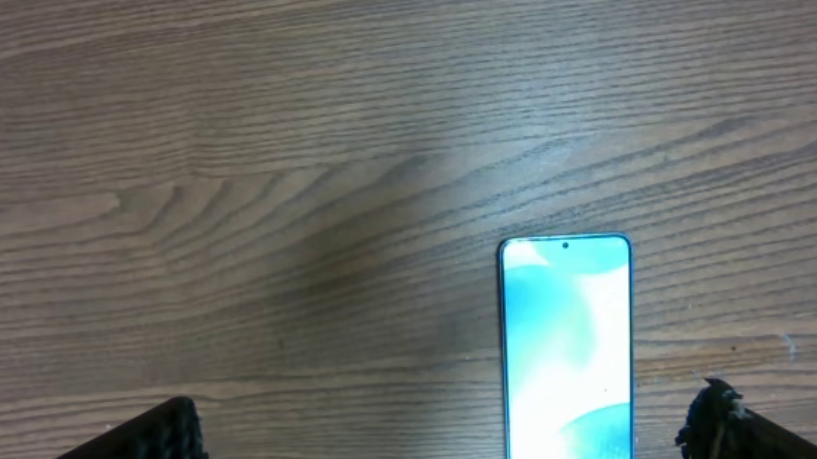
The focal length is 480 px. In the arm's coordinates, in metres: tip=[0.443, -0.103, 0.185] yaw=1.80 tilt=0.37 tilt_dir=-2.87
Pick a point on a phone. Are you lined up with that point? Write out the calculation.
Phone: at (566, 272)
Where the gripper would land: (436, 287)
Gap right in the image ~ 0.074 m
Gap up in the image ~ 0.012 m
Image right, in the arm's axes = (cos(yaw), sin(yaw)) = (cos(1.80), sin(1.80)) = (-0.227, 0.974)
Image up, in the arm's axes = (-sin(yaw), cos(yaw)) = (-0.974, -0.227)
Move = gap right * image right + gap up * image up = 0.074 * (-0.227, 0.974) + 0.012 * (-0.974, -0.227) = (-0.028, 0.069) m
Goal = tip + move = (0.443, -0.103) + (-0.028, 0.069) = (0.415, -0.034) m
Distance to move = sqrt((-0.028)**2 + 0.069**2) = 0.074 m
Lined up (within 0.02 m)? 0.074 >= 0.02, so no
